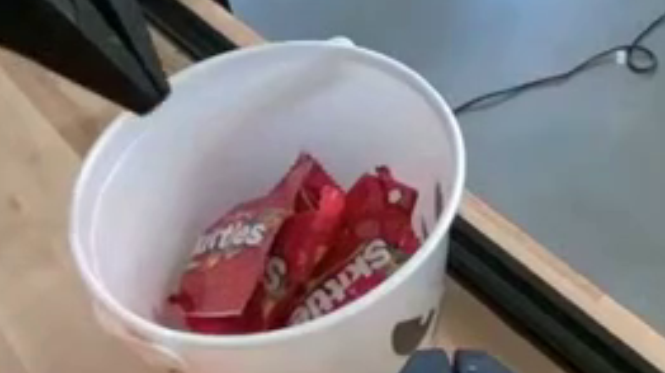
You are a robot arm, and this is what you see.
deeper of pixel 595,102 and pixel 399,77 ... Pixel 595,102.
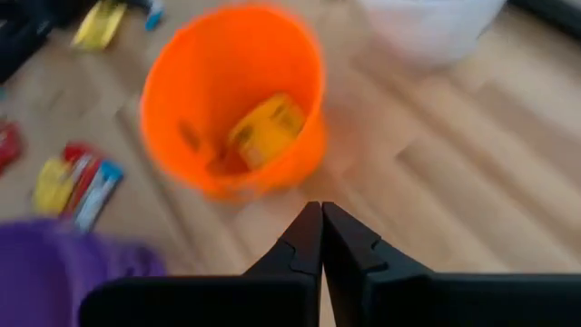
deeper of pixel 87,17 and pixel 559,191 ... Pixel 87,17.
